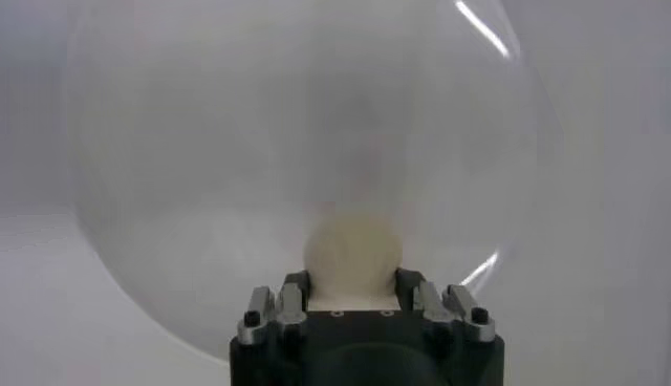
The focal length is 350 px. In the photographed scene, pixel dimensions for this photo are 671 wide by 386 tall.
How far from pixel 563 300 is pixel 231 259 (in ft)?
0.89

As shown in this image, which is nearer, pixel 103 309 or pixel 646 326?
pixel 103 309

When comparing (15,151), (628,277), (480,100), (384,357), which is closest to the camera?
(384,357)

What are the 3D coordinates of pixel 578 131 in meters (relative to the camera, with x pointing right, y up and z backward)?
(0.192, 0.053, -0.277)

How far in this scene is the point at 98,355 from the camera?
0.22 m

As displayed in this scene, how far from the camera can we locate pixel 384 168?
24.3cm

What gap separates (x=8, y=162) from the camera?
0.20m

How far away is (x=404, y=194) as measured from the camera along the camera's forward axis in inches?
9.77

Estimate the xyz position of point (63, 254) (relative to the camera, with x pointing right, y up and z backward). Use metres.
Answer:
(-0.167, -0.035, -0.208)

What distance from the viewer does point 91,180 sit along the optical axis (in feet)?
0.68

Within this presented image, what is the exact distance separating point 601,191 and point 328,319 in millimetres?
266

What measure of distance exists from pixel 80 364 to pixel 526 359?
1.081 ft

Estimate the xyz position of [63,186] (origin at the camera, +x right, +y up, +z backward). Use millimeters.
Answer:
(-164, 6, -204)

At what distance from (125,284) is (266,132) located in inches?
5.13

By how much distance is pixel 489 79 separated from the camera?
0.807ft

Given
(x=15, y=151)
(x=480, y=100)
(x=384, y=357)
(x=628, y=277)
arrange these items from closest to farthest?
(x=384, y=357) → (x=15, y=151) → (x=480, y=100) → (x=628, y=277)

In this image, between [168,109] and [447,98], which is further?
[447,98]

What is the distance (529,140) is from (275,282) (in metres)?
0.21

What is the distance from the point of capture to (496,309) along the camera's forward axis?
0.909 ft

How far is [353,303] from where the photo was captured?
0.21m

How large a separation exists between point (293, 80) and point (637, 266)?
1.100 ft

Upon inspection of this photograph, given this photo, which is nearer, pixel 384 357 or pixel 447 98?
pixel 384 357

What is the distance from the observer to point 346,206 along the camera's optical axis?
24.0cm
